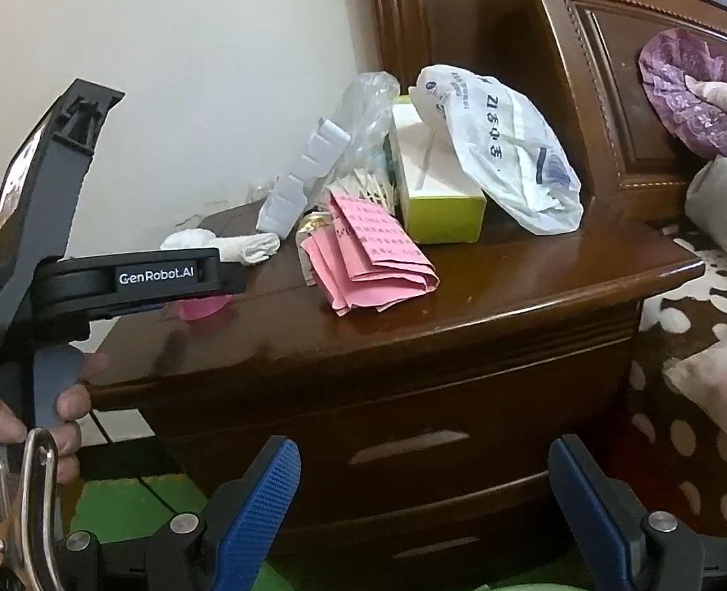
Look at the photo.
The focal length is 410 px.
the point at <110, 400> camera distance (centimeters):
22.1
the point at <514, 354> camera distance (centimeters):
26.0
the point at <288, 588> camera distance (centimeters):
54.5
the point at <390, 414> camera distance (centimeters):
27.8
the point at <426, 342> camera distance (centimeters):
20.3
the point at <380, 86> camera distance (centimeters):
35.6
